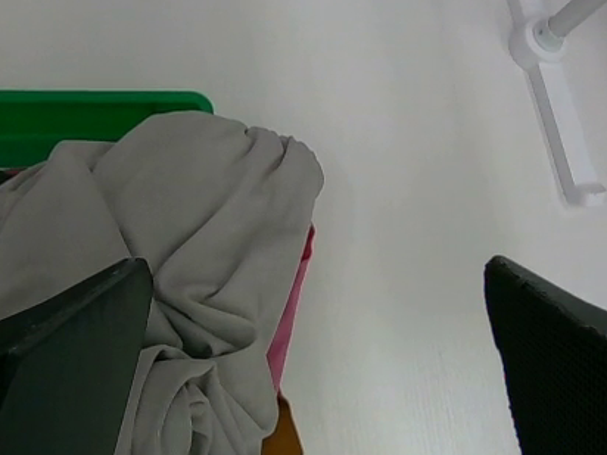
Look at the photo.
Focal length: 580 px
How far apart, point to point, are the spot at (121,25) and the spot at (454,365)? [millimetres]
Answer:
447 mm
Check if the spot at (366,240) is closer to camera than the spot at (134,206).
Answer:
no
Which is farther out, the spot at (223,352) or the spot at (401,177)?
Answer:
the spot at (401,177)
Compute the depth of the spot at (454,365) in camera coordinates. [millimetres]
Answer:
523 mm
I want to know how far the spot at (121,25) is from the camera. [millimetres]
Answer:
547 mm
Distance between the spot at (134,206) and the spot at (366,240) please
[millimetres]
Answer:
270 mm
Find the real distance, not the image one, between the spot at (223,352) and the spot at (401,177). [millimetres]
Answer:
313 mm
